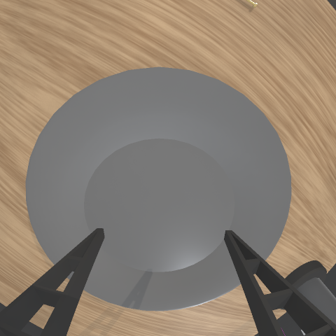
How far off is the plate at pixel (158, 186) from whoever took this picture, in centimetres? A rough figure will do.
about 15 centimetres
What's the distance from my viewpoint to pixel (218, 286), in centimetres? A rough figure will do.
about 17 centimetres
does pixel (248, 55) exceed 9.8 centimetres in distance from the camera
yes
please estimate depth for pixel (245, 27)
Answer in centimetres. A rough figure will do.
about 12 centimetres
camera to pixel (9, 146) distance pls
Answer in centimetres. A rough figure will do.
about 14 centimetres
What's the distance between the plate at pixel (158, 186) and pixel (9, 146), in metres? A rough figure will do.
about 0.14 metres
